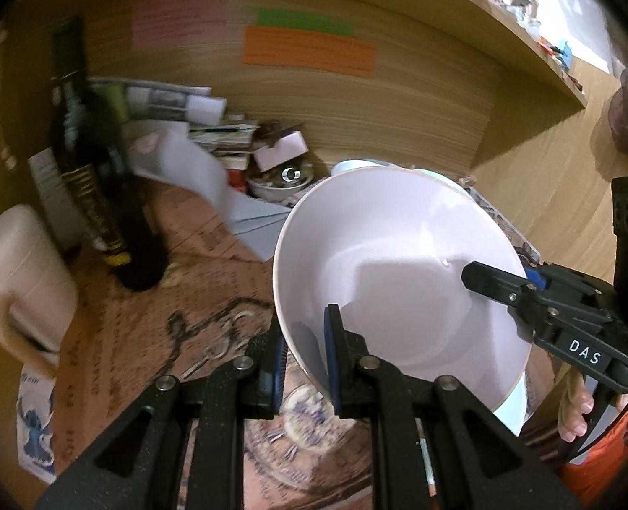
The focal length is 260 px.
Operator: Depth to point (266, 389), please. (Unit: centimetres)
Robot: Looks like 7.2 centimetres.
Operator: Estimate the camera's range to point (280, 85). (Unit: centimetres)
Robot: Maybe 33.2 centimetres.
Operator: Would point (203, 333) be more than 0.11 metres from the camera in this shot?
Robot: yes
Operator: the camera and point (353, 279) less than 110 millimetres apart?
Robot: no
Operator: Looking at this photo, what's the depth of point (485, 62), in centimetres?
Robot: Close to 32.1 centimetres.
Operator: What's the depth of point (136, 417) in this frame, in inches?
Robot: Approximately 1.9 inches.
